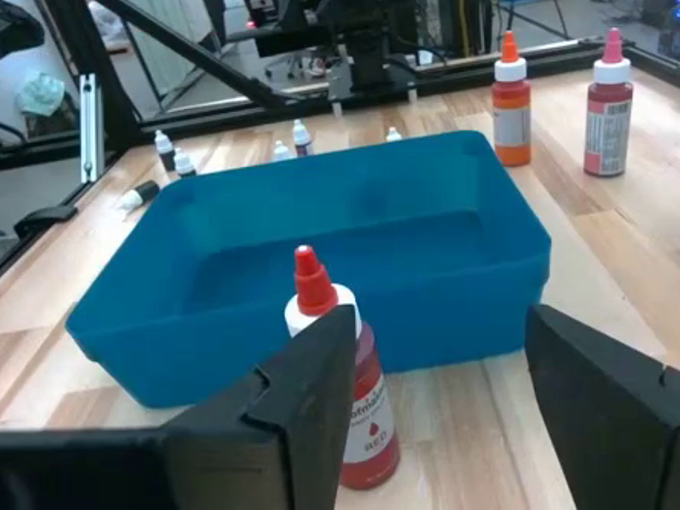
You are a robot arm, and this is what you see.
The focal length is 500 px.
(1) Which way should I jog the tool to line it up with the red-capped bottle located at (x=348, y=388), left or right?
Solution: left
